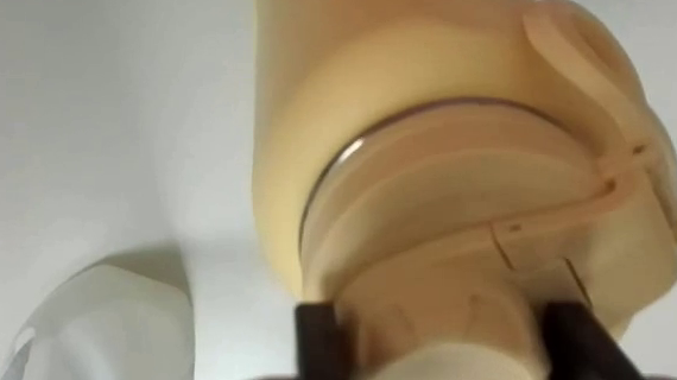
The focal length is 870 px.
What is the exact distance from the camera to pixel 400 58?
0.192m

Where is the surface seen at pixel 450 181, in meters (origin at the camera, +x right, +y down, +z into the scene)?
(0.022, -0.002, 0.174)

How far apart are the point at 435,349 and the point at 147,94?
0.313m

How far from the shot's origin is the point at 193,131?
44.5 cm

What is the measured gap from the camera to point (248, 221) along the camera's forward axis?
0.477 m

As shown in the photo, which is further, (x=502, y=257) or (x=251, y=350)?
(x=251, y=350)

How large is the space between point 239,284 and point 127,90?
0.435 ft

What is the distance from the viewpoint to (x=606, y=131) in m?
0.189

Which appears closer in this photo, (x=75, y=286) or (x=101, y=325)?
(x=101, y=325)

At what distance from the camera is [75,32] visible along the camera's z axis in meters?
0.410

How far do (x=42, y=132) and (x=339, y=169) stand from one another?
0.942ft

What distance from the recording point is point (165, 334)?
1.403 feet

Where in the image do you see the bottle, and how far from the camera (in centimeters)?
[384, 35], 19.5 centimeters

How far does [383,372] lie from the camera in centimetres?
15.0

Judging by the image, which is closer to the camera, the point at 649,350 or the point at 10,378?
the point at 10,378

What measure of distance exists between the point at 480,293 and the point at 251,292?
1.160 feet

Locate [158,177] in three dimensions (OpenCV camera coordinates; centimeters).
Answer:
(-9.5, -0.6, 45.4)

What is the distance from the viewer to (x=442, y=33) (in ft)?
0.630
